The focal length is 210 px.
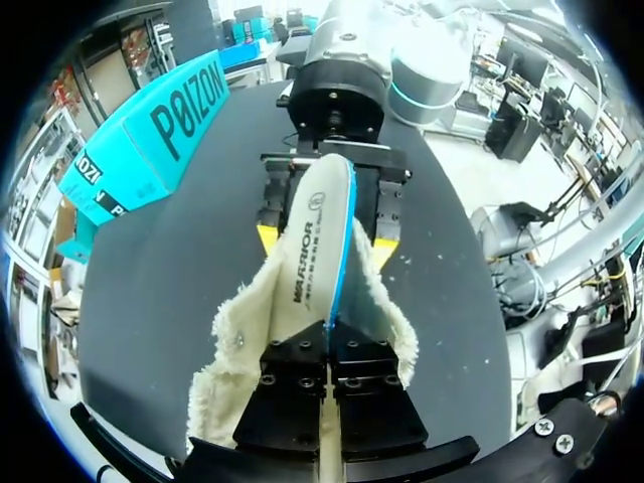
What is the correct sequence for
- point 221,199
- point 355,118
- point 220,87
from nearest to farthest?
point 355,118 → point 221,199 → point 220,87

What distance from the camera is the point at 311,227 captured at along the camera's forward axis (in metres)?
0.123

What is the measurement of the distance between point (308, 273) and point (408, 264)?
123 millimetres

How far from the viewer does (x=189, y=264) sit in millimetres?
203

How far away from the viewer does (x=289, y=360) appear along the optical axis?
0.073 m

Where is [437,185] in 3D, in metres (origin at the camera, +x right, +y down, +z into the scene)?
(0.150, -0.084, 0.255)

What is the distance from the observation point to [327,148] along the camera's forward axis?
6.68 inches

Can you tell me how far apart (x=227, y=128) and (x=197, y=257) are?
27.3 cm

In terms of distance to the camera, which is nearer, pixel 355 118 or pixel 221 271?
pixel 355 118

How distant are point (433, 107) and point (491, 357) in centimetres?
35.1

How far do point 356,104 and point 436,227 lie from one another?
165 mm

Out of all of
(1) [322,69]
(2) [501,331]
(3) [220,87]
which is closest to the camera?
(1) [322,69]

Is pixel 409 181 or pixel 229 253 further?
pixel 409 181

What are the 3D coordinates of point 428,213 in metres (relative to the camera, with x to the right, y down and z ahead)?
(0.120, -0.039, 0.231)

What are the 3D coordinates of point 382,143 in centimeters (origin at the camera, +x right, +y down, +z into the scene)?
(8.6, -16.0, 29.4)

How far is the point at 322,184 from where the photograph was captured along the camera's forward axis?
12.4 cm

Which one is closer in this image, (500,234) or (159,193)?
(159,193)

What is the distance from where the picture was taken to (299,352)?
79 mm

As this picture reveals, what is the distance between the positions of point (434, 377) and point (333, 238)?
160 millimetres

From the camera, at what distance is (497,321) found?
16.9 cm

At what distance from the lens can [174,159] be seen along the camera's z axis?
0.824 ft

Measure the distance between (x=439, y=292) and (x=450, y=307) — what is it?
2.0cm

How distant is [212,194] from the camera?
0.249 m
